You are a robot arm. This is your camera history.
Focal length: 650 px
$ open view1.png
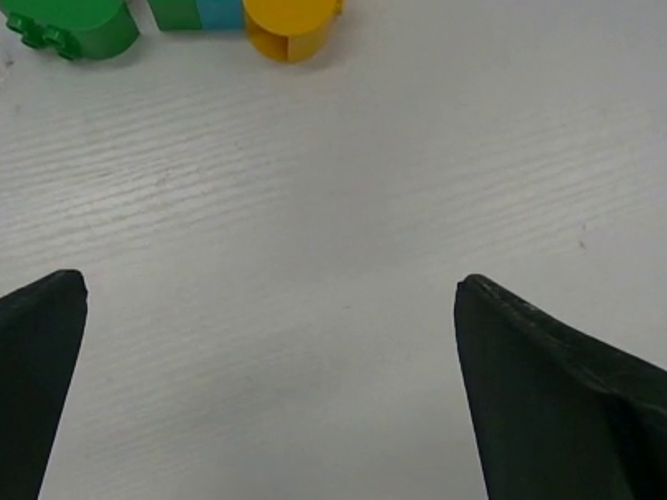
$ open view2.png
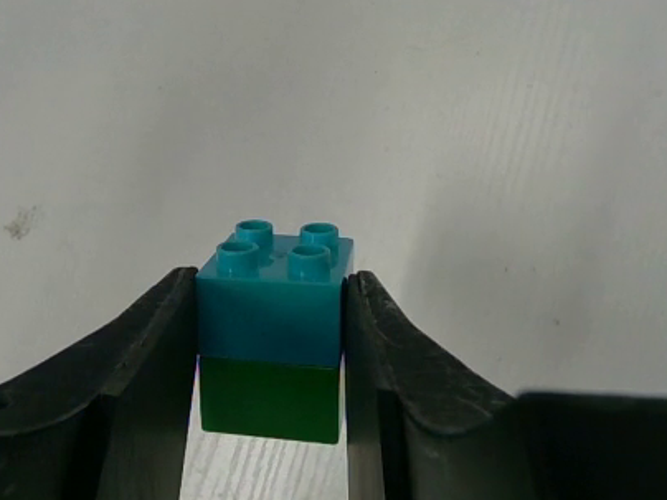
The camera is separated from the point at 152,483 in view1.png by 26.0 centimetres.
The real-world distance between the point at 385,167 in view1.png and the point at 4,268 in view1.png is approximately 16.6 centimetres.
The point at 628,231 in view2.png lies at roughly 24.6 centimetres from the camera.
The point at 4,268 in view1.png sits 26.0 centimetres from the camera.
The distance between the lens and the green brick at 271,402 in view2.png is 14.4 centimetres.
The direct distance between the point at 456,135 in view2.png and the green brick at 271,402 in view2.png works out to 15.7 centimetres.
